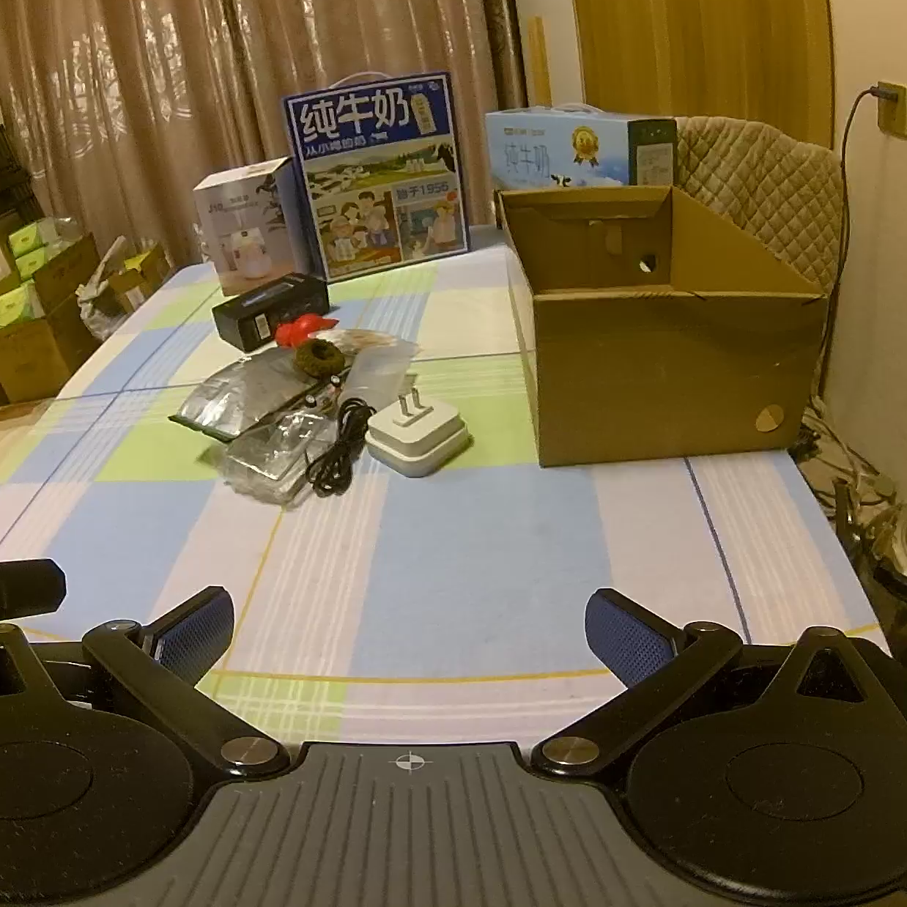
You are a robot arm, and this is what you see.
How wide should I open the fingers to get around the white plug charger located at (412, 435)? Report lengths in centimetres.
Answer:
around 6.9 centimetres
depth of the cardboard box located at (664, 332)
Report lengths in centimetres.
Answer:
around 31.6 centimetres
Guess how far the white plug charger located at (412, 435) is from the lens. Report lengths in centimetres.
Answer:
around 40.2 centimetres
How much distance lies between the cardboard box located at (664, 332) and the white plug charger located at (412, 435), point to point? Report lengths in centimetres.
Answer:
around 19.2 centimetres
